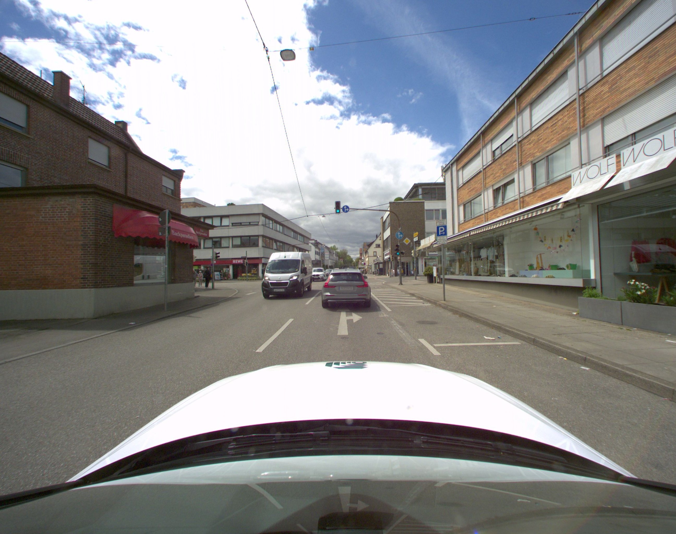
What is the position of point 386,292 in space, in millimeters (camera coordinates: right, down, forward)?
(2574, 1561, 14723)

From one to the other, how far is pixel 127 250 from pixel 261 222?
34.1 meters

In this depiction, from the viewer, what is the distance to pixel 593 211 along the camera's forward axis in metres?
6.61

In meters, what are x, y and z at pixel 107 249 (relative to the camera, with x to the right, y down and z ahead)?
(-7.96, -0.53, 8.57)

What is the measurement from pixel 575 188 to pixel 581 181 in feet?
0.61

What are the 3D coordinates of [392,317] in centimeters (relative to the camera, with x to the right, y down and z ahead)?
(151, 155, 764)

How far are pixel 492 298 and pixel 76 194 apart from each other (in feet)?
49.8

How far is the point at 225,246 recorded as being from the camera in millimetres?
42911

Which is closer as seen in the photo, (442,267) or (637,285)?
(637,285)

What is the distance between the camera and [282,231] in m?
52.5

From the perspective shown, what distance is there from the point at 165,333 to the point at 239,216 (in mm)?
39612

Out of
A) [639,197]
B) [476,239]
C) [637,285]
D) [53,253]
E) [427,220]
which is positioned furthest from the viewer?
[427,220]

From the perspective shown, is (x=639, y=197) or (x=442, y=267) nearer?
(x=639, y=197)

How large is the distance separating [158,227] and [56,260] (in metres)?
2.99

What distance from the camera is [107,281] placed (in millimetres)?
8551

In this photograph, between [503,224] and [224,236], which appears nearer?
[503,224]

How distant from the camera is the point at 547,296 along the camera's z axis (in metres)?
8.21

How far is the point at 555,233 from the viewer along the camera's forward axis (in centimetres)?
913

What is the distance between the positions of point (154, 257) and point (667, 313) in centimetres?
2107

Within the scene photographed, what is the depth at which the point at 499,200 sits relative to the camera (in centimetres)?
1521

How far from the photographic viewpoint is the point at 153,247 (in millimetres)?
12304

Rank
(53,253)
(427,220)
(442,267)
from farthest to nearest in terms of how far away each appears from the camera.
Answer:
(427,220)
(442,267)
(53,253)

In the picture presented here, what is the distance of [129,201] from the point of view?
9284 mm
